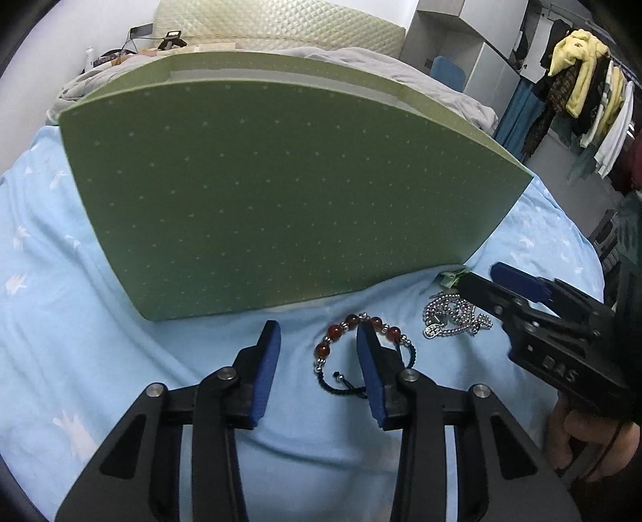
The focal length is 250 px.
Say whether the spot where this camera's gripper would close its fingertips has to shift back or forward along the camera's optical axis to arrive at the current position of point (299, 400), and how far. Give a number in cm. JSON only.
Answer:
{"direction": "back", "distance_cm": 3.0}

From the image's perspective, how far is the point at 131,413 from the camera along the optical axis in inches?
1.97

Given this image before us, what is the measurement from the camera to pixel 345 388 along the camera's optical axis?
0.108 meters

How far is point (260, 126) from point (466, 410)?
4.22 inches

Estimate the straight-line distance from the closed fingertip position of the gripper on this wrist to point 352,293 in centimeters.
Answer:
3.0

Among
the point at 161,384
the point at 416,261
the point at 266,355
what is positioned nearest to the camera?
the point at 161,384

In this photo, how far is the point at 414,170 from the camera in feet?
0.289

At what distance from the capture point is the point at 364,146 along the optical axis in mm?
73

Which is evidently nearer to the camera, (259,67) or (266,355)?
(266,355)

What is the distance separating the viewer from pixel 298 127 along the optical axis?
2.41 inches

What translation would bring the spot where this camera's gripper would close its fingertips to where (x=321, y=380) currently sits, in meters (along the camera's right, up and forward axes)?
(0.002, -0.020, -0.023)

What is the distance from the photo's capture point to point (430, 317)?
0.147 metres

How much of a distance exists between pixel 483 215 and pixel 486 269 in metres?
0.094

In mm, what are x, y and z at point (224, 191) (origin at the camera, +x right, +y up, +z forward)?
(-28, 22, 68)

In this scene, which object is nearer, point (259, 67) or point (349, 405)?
point (349, 405)

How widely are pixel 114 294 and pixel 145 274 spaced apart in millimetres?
53

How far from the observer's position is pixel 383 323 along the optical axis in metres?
0.136

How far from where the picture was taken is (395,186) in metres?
0.091

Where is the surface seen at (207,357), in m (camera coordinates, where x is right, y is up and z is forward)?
(-0.053, -0.044, 0.103)

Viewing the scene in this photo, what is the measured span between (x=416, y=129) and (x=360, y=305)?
0.096 metres

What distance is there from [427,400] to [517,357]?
0.205 ft

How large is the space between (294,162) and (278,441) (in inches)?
4.24

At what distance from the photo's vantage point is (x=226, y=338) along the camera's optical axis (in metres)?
0.112

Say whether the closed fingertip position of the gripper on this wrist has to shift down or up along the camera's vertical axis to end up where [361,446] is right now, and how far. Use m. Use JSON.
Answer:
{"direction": "down", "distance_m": 0.048}

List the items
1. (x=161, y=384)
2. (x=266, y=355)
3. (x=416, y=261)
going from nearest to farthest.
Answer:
(x=161, y=384) → (x=266, y=355) → (x=416, y=261)

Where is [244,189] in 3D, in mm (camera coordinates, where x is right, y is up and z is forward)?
(-22, 23, 70)
